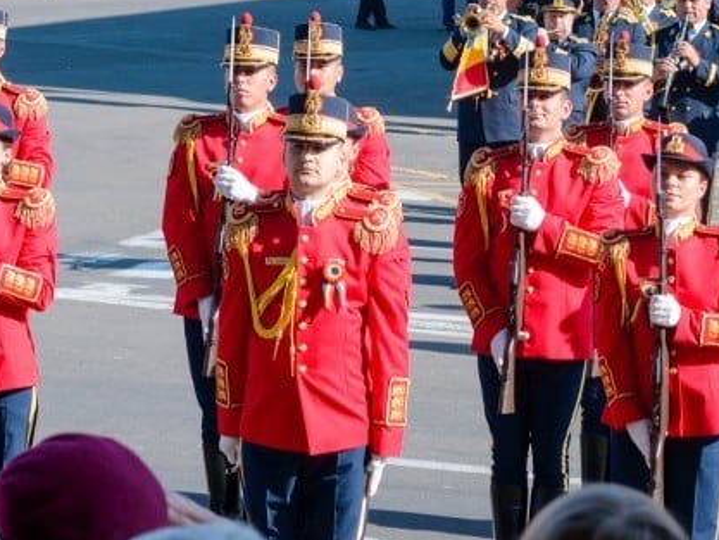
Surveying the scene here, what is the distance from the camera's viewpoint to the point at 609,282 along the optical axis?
8268 mm

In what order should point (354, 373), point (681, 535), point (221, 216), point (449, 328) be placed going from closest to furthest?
point (681, 535) → point (354, 373) → point (221, 216) → point (449, 328)

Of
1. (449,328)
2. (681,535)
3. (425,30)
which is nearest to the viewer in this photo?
(681,535)

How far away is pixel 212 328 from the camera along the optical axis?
9.51 m

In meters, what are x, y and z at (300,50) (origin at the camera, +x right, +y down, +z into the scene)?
(-0.26, -0.98, 10.57)

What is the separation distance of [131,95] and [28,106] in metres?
14.0

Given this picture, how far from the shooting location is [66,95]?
23.8 metres

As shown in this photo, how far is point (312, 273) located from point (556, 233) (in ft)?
4.24

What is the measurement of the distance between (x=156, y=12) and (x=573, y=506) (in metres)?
30.0

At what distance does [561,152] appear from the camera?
29.6ft

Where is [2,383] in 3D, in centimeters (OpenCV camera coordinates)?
(-125, 40, 822)

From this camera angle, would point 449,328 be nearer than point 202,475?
No

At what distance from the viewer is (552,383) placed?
28.5 feet

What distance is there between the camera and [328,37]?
10737mm

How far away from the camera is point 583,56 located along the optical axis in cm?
1575

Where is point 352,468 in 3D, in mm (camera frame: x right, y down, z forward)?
(-23, 655, 7822)

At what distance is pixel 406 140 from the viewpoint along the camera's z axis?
22.1 meters

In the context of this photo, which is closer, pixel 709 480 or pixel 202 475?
pixel 709 480

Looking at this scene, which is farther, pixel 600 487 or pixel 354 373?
pixel 354 373

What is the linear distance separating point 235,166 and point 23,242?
155 cm

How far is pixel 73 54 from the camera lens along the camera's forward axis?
27.7 metres

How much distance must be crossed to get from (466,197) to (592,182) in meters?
0.48

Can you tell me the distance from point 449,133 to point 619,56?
12.6 metres
